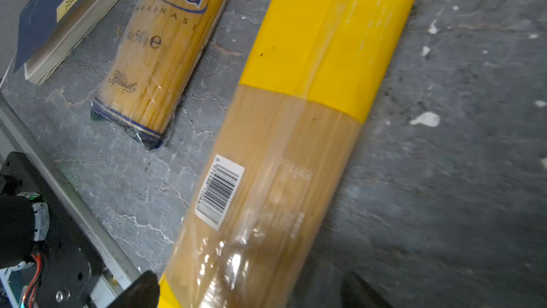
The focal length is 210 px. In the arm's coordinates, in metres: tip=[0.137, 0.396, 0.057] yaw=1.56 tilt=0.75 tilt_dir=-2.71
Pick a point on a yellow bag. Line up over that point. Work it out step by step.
Yellow bag: at (305, 100)
Spot straight below the gripper: (262, 269)
Error right in the picture: about 0.027 m
Error up in the picture: about 0.082 m
Picture right, in the arm's axes = (cos(yaw), sin(yaw)) = (cos(1.56), sin(1.56)) = (0.011, 1.000)
Picture up, in the arm's axes = (-sin(yaw), cos(yaw)) = (-1.000, 0.011)
Move = error right * picture right + error up * picture up = 0.027 * (0.011, 1.000) + 0.082 * (-1.000, 0.011) = (-0.082, 0.028) m
Target = tip + move = (0.137, 0.396) + (-0.082, 0.028) = (0.055, 0.424) m
Distance to move = sqrt((-0.082)^2 + 0.028^2) = 0.087 m
Lined up before moving (within 0.02 m)? 0.087 >= 0.02, so no
